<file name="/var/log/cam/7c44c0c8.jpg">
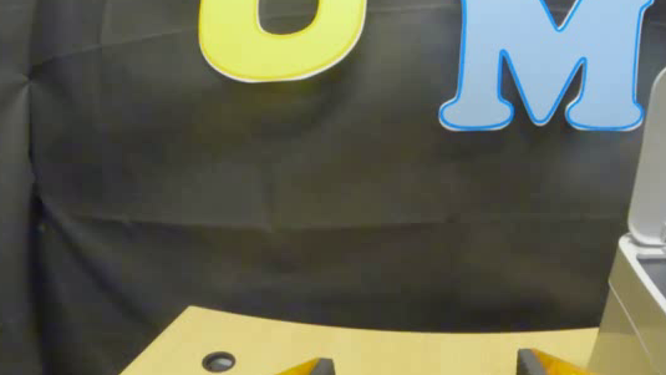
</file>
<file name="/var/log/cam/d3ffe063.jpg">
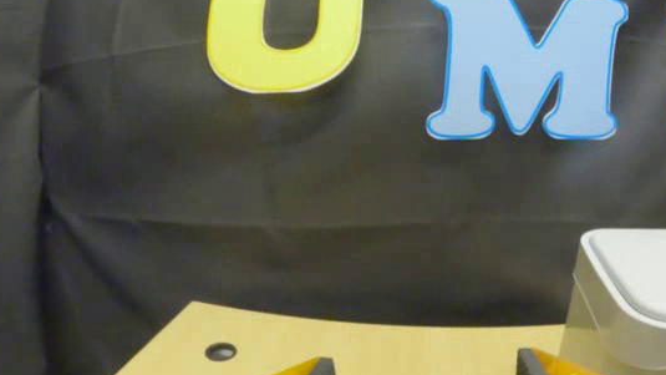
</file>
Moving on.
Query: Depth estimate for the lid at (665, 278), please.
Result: Roughly 25.9 cm from the viewpoint.
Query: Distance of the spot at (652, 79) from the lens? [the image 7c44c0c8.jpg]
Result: It's 52.8 cm away.
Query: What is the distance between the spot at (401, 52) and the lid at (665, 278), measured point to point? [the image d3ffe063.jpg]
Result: I get 58.5 cm.
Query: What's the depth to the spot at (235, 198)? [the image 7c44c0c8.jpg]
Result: Estimated at 71.7 cm.
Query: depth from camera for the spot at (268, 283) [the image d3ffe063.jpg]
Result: It's about 81.3 cm away.
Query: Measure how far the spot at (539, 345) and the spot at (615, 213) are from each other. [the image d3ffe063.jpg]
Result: 34.7 cm or so.
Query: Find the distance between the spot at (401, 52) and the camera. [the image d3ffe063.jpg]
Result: Roughly 67.2 cm.
